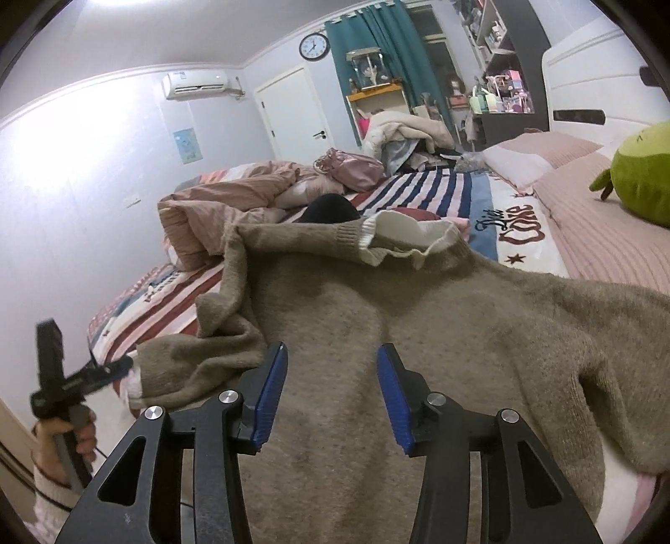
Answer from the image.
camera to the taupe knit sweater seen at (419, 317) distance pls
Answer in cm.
29.8 centimeters
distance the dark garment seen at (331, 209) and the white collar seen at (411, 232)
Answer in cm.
12.7 centimeters
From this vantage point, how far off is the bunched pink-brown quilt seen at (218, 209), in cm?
75.2 centimeters
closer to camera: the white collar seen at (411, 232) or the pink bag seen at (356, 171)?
the white collar
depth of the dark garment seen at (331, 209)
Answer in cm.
38.7 centimeters
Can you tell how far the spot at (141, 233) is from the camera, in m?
1.895 meters
